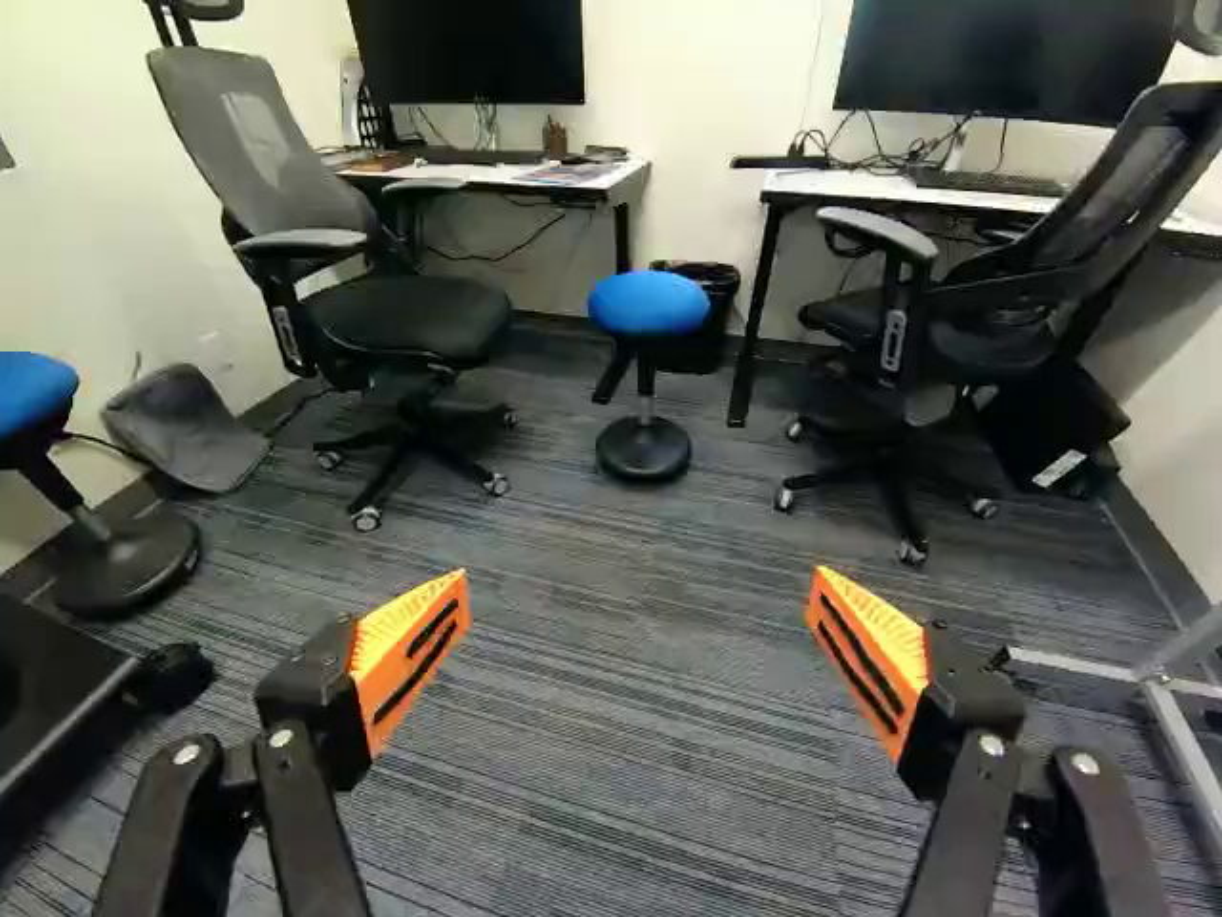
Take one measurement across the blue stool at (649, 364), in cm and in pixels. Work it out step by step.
Physical size ≈ 59.7 cm
Opposite edges: (649, 272), (649, 480)
Apparent size = 480 - 272 = 208 px
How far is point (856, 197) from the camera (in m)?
1.220
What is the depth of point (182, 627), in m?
1.089
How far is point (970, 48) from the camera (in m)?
1.215
